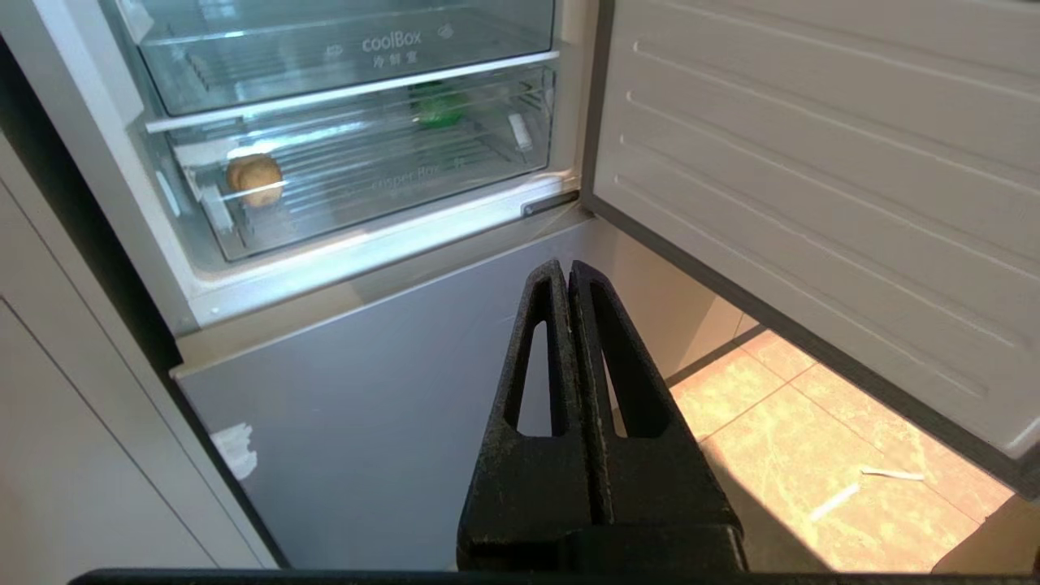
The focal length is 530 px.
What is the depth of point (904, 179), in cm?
41.2
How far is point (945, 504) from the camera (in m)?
1.28
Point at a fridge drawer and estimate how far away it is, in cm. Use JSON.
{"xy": [232, 51], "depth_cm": 49.3}
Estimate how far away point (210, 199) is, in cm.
54.4
